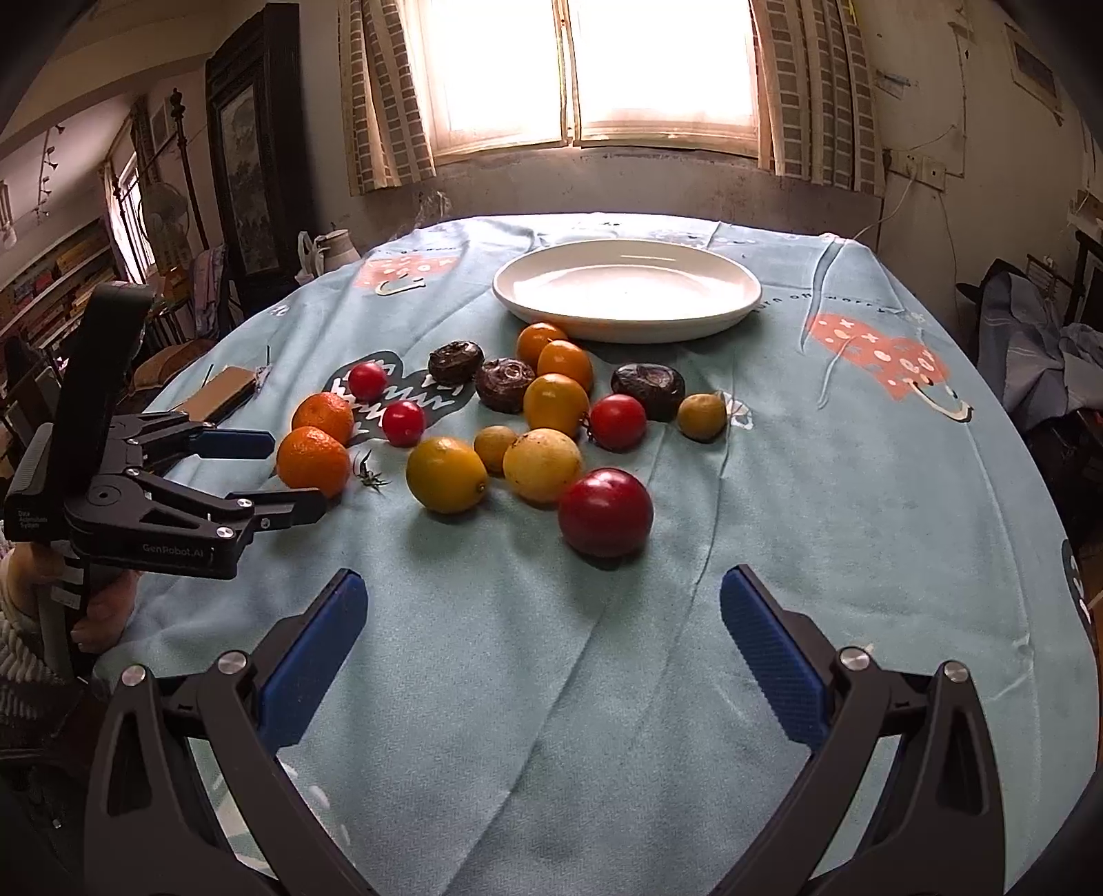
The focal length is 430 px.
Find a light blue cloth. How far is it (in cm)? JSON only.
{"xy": [530, 719], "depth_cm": 12.6}
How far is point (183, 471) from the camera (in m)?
0.26
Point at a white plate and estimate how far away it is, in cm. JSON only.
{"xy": [606, 291], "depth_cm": 40.8}
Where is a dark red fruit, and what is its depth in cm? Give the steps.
Location: (606, 511)
Edge pixels: (558, 512), (653, 512)
Size in the image = 653 - 558 = 95 px
True size ≈ 4.0 cm
Distance from the camera = focal length × true size / size in the image = 430 × 4.0 / 95 = 18.1 cm
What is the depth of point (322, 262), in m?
1.03
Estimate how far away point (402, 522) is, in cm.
20.7
